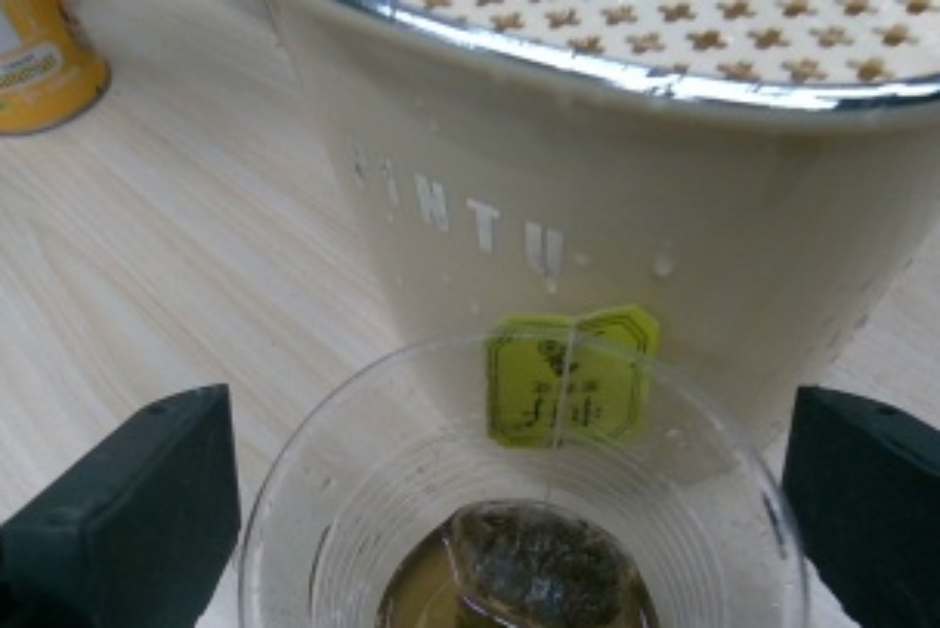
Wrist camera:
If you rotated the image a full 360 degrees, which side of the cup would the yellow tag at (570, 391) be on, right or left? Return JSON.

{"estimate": "right"}

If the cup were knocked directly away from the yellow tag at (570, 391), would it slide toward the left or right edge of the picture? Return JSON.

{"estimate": "left"}

